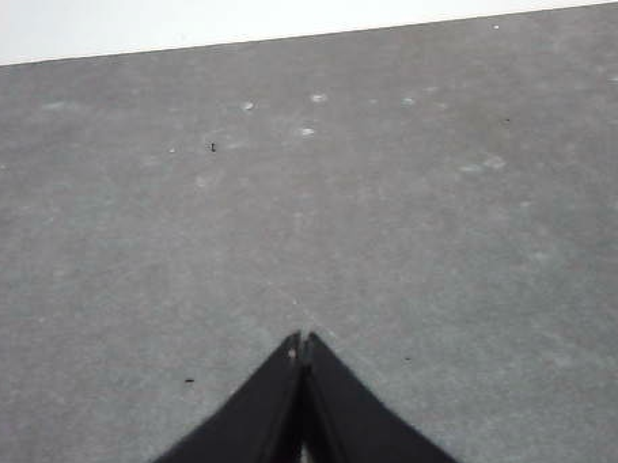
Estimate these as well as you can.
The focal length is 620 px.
Looking through the camera, point column 246, row 452 is about 8.3 centimeters away.
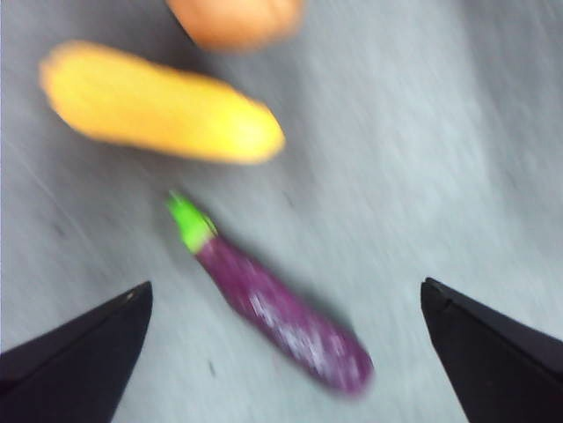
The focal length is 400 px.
Looking through the camera, point column 206, row 37 is about 25.0 centimeters away.
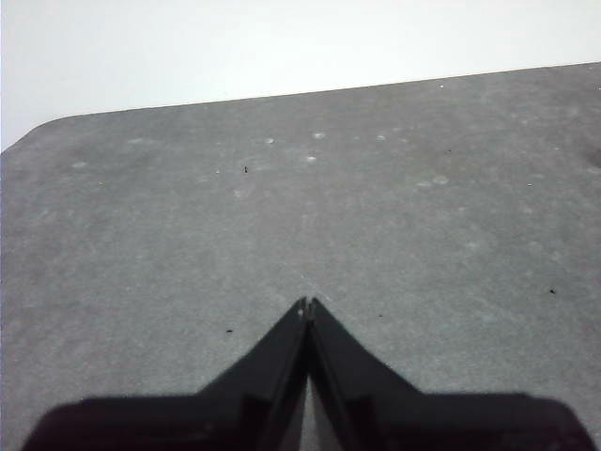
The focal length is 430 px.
Looking through the camera, point column 511, row 223 is about 35.8 centimeters away.
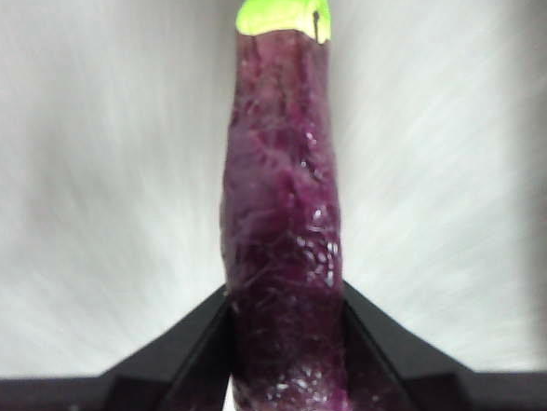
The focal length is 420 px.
Looking through the camera, point column 375, row 404 is about 9.0 centimeters away.
